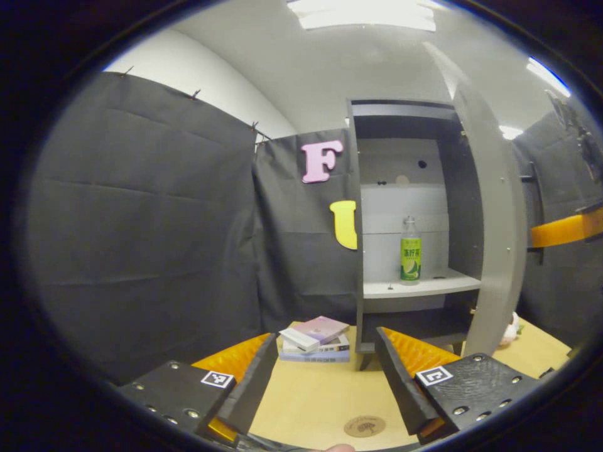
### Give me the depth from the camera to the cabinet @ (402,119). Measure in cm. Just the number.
54.1

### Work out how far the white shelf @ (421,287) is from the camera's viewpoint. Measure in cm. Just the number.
49.9

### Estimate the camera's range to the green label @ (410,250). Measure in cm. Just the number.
54.6

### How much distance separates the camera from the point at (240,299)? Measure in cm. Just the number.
107.5

